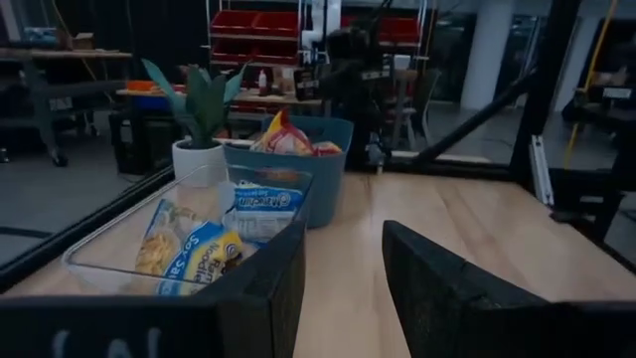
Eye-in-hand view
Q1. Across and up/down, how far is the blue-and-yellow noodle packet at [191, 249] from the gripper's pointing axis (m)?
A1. It's 0.122 m left and 0.093 m down.

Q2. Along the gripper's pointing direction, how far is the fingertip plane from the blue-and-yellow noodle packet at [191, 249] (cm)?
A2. Something like 14.4 cm.

